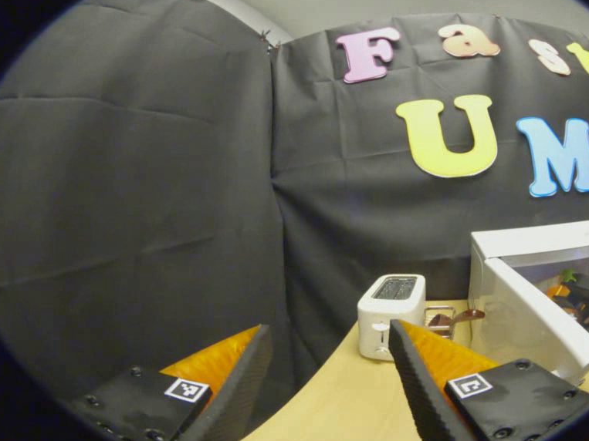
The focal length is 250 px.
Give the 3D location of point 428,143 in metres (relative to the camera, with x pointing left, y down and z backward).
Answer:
(-0.439, -0.292, -0.694)

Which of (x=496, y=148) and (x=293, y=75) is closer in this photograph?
(x=496, y=148)

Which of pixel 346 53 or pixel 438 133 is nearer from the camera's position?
pixel 438 133

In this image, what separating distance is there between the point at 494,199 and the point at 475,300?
0.404 m

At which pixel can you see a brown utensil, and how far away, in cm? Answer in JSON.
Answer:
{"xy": [457, 318], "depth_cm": 38.5}

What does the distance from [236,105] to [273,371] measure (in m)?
1.110

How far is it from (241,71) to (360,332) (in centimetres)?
111.3

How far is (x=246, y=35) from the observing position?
87.0cm

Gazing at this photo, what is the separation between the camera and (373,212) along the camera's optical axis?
791 mm

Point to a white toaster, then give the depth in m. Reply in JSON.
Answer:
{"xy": [390, 314], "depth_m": 0.437}

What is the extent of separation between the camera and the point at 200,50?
662mm

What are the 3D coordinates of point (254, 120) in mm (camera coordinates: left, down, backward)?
(164, -433, -872)

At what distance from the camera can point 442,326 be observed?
1.390 feet

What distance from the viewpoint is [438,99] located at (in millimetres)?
672

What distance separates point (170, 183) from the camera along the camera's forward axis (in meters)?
0.594

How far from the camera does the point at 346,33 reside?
859mm

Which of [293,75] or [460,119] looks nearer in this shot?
[460,119]

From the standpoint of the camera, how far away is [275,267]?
0.860m

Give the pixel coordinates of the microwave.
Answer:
(540, 241)

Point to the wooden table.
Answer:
[333, 411]

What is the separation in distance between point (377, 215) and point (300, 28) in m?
2.736
